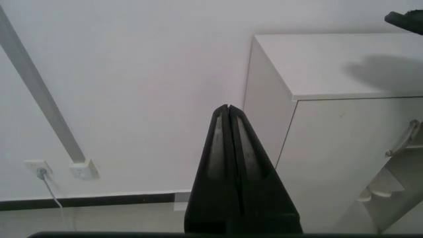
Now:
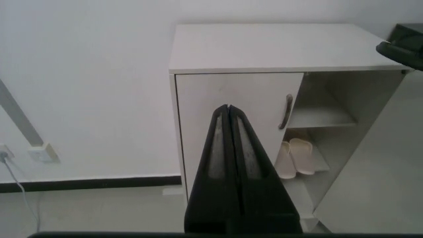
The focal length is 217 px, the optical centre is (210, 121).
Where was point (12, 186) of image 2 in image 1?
[48, 202]
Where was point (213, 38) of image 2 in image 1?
[307, 51]
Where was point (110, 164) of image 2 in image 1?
[152, 180]
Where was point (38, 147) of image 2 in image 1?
[80, 163]
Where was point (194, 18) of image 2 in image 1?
[270, 26]
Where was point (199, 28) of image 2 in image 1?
[281, 38]
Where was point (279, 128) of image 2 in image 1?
[387, 155]
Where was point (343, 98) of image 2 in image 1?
out of view
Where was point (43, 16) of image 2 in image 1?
[104, 27]
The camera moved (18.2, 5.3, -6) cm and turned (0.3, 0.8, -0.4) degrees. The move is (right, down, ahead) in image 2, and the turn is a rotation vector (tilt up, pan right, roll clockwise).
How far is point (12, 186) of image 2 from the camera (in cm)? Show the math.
In image 1: (48, 202)
Lens distortion: small
Without the rotation = (48, 202) rotated by (-0.3, -0.8, 0.4) degrees = (42, 203)
Parallax in x = 42 - 12 = 30 px
Pixels from centre = 42 - 210 = -168 px
Depth = (focal length * move right - pixels from centre * move ahead) / parallax = (217 * 18.2 - (-168) * (-6)) / 30 = (3949.4 - 1008) / 30 = 2941.4 / 30 = 98.0 cm
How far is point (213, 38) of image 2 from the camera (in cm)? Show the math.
In image 1: (307, 51)
Lens distortion: small
Without the rotation = (307, 51) rotated by (-0.3, -0.8, 0.4) degrees = (304, 53)
Parallax in x = 304 - 213 = 91 px
Pixels from centre = 304 - 210 = 94 px
Depth = (focal length * move right - pixels from centre * move ahead) / parallax = (217 * 18.2 - 94 * (-6)) / 91 = (3949.4 - (-564)) / 91 = 4513.4 / 91 = 49.6 cm
